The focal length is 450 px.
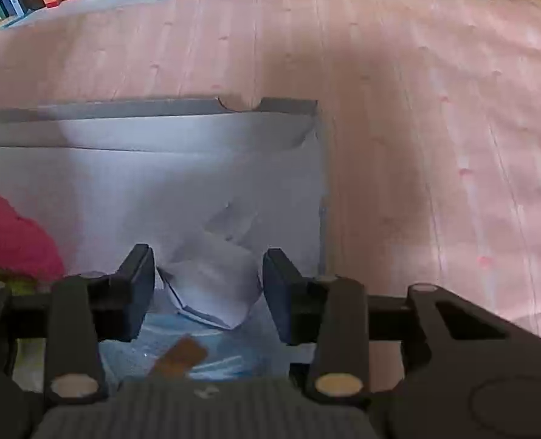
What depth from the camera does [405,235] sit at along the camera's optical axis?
19.5 centimetres

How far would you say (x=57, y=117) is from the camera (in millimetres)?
218

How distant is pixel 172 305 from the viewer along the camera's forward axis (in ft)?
0.58

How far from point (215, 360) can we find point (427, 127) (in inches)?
6.09

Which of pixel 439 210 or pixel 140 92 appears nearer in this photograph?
pixel 439 210

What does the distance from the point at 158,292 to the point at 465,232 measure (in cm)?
13.6

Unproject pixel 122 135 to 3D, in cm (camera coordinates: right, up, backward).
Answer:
(-7.6, 4.2, -22.1)

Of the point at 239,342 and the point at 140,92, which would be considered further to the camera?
the point at 140,92

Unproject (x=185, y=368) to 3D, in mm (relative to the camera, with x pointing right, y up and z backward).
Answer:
(-29, -54, -156)

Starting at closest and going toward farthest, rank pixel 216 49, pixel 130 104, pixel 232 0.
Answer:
pixel 130 104
pixel 216 49
pixel 232 0

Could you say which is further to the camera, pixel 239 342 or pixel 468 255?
pixel 468 255

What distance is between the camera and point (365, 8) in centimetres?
28.3

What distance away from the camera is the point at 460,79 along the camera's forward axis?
0.24 metres

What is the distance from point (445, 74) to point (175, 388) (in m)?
0.24

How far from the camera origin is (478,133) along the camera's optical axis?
21.9cm

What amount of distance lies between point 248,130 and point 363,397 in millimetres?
167

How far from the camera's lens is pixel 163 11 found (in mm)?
307

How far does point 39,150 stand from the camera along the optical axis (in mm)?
233

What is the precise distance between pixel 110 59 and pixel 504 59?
262mm

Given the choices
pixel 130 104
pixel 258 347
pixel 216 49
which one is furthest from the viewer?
pixel 216 49

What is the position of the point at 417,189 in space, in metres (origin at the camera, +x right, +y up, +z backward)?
(0.069, 0.013, -0.207)

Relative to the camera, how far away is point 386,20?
0.27m

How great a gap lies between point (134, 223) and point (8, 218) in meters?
0.06
